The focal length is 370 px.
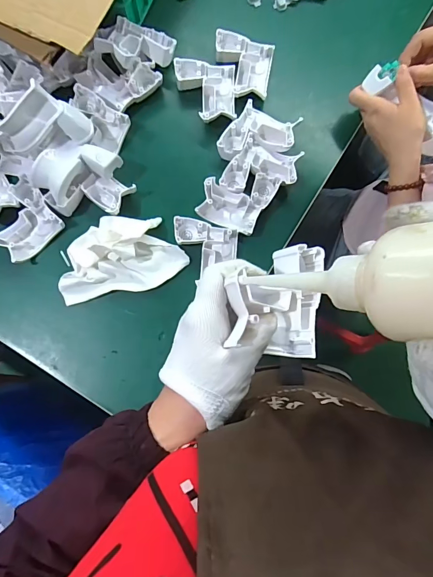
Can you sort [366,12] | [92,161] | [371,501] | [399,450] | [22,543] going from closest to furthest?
1. [371,501]
2. [399,450]
3. [22,543]
4. [92,161]
5. [366,12]

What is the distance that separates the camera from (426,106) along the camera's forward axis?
1.786 feet

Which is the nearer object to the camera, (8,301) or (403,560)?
(403,560)

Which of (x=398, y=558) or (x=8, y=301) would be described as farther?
(x=8, y=301)

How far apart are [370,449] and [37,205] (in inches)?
21.03

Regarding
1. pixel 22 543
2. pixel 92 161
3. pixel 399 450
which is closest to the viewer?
pixel 399 450

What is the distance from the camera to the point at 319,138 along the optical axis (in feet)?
1.983

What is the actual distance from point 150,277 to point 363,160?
1.838 feet

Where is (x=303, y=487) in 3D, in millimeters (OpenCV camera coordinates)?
(46, 105, 196)

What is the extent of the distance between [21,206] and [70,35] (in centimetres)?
23.7

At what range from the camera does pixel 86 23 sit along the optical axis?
1.609 feet

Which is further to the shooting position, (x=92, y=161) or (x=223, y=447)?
(x=92, y=161)

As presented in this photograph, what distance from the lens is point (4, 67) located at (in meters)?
0.551

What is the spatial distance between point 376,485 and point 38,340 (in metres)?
0.492

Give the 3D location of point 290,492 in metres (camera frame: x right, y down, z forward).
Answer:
(0.039, 0.107, 0.194)

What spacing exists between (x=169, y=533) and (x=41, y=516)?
0.135 metres

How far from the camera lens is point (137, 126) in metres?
0.595

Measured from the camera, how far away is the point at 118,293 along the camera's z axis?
21.54 inches

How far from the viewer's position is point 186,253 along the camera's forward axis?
0.554 metres

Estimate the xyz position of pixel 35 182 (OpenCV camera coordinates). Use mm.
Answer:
(-260, -153, 535)

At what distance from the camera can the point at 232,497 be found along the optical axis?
0.189 meters

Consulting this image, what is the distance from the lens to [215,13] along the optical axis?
2.009 ft

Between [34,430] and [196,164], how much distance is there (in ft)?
2.158
